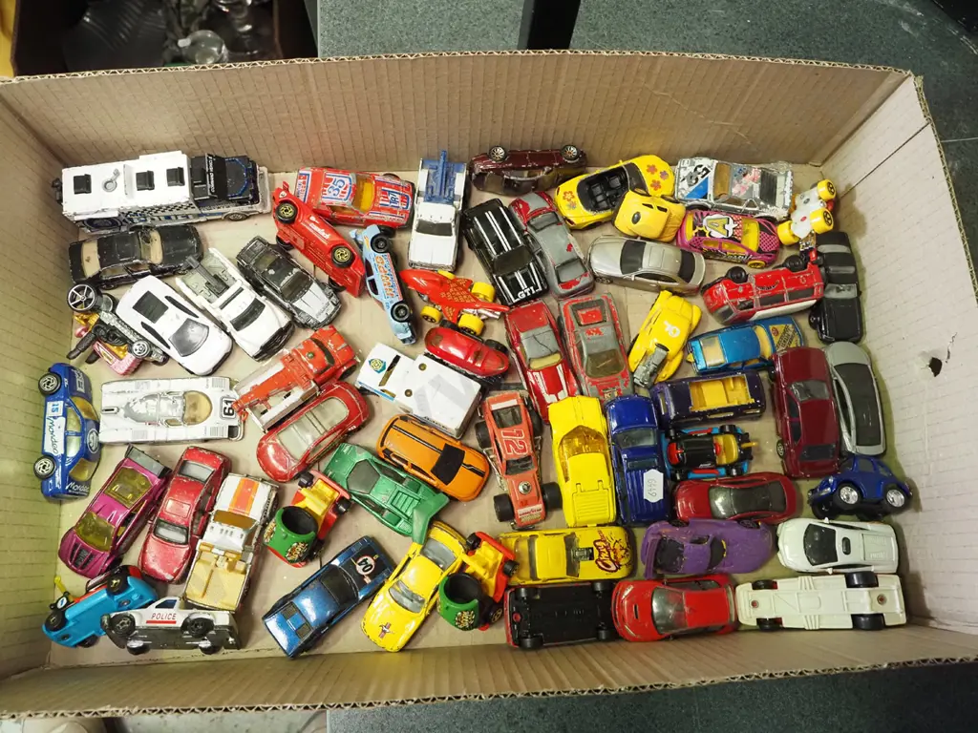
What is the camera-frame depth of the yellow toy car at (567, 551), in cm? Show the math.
Edge pixels: (499, 542), (632, 533)
True size across the view ≈ 7.4 cm
Size in pixels = sqrt((632 - 499)^2 + (542 - 533)^2) = 133 px
Focal length ≈ 730 px
Depth = focal length * true size / size in pixels = 730 * 7.4 / 133 = 40.6 cm
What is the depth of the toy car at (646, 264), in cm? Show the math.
Edge pixels: (587, 256), (705, 273)
True size across the view ≈ 7.3 cm
Size in pixels = sqrt((705 - 587)^2 + (273 - 256)^2) = 119 px
Depth = focal length * true size / size in pixels = 730 * 7.3 / 119 = 44.8 cm
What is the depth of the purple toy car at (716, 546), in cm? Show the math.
Edge pixels: (639, 551), (775, 544)
True size across the view ≈ 7.5 cm
Size in pixels = sqrt((775 - 639)^2 + (551 - 544)^2) = 136 px
Depth = focal length * true size / size in pixels = 730 * 7.5 / 136 = 40.3 cm
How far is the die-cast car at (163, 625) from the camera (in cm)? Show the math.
Edge pixels: (102, 625), (236, 625)
True size across the view ≈ 7.5 cm
Size in pixels = 236 - 102 = 134 px
Depth = focal length * true size / size in pixels = 730 * 7.5 / 134 = 40.9 cm
